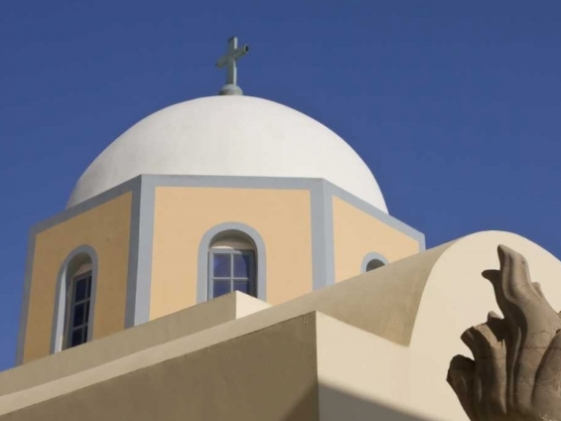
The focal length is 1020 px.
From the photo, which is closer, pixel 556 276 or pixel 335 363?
pixel 335 363

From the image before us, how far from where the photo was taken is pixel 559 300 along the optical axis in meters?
7.14

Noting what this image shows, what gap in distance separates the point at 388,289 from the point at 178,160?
4723 millimetres

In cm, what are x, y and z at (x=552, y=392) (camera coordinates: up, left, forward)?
(-63, -95, 351)

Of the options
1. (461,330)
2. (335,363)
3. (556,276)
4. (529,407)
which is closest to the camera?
(529,407)

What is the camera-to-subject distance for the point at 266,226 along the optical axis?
9.76 m

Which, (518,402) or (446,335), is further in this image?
(446,335)

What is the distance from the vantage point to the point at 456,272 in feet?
20.4

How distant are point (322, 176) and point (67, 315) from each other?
9.64ft

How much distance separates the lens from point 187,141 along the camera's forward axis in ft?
34.5

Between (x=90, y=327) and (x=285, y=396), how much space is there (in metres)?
4.97

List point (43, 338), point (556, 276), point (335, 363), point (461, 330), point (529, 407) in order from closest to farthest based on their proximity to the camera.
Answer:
point (529, 407), point (335, 363), point (461, 330), point (556, 276), point (43, 338)

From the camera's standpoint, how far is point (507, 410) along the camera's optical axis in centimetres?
352

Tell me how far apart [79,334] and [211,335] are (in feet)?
13.4

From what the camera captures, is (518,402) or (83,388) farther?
(83,388)

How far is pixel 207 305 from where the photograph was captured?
762 cm

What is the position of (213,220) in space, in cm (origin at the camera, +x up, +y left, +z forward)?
(-10, 64, 975)

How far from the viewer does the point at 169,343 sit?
6650 mm

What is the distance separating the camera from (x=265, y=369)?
5285 millimetres

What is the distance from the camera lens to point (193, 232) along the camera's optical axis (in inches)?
382

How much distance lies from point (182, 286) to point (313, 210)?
147 centimetres

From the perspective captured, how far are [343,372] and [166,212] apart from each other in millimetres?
4932

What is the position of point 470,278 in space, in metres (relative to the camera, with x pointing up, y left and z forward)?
(-0.43, -1.19, 6.33)
